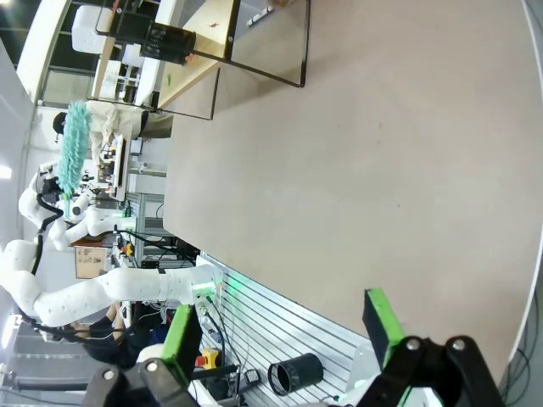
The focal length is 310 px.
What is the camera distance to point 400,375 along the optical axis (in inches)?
3.48

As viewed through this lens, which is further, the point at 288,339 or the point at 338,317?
the point at 288,339

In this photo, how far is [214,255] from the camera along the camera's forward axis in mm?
777

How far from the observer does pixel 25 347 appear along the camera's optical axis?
3064 millimetres

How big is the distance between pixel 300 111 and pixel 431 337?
1.363 ft

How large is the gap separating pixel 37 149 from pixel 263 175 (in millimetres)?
5796

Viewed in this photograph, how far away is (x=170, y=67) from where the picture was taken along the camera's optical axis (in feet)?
2.298

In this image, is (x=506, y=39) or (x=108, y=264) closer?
(x=506, y=39)

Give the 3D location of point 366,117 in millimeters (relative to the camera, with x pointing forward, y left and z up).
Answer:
(407, -135, 130)

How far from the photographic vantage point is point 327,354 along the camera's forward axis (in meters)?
0.622

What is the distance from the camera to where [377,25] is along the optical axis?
384 mm

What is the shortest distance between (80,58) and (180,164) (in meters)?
4.697

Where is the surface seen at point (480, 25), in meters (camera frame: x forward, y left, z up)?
(0.255, -0.250, 0.220)

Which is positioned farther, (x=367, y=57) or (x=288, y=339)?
(x=288, y=339)

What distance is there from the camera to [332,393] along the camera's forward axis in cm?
59.6

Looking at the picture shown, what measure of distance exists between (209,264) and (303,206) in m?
0.700

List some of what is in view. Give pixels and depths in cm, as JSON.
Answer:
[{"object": "shelf", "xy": [211, 43], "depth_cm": 47.2}]

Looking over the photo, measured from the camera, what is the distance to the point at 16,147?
12.203 feet
